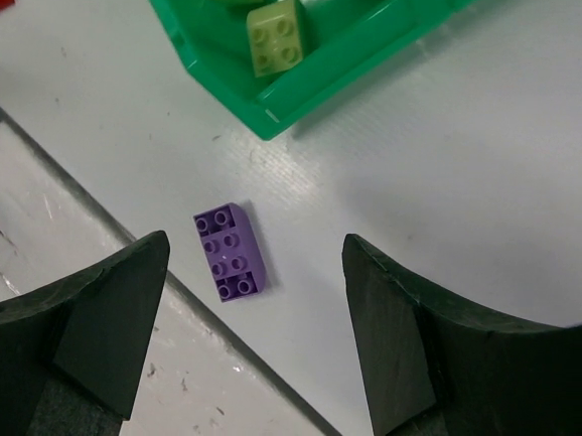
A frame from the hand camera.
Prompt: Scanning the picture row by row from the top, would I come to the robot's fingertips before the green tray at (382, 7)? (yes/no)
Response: No.

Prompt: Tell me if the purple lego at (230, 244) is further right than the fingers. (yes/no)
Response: No.

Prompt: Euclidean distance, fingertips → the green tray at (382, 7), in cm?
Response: 13.3

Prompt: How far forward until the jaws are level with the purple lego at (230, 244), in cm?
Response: 6.4

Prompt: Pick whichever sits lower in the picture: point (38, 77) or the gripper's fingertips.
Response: The gripper's fingertips.

